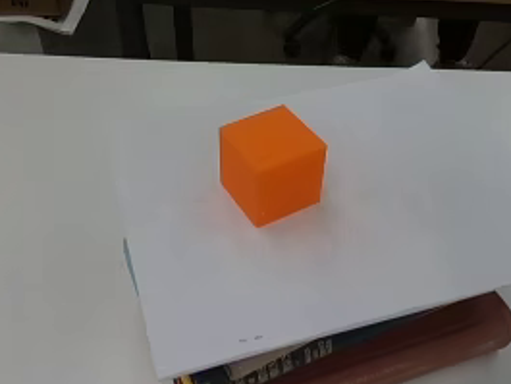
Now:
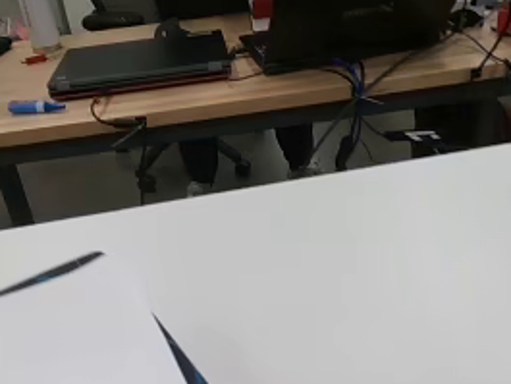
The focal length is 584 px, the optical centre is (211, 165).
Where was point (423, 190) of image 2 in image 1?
out of view
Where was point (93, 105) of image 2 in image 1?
out of view
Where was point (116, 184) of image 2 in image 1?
[261, 43]
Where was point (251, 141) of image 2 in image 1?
[401, 26]
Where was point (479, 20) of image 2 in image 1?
out of view
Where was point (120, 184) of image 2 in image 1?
[265, 43]
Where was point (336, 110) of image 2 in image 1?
out of view
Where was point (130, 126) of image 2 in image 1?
out of view
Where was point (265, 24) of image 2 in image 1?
out of view
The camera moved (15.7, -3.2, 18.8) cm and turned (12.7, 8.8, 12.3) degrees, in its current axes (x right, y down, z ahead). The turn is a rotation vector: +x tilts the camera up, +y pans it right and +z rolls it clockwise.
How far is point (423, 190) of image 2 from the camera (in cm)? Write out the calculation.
In image 1: out of view, so can't triangulate
Depth by eye ≈ 56.2 cm
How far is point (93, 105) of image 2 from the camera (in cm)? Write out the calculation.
In image 1: out of view, so can't triangulate
Depth by eye ≈ 111.5 cm
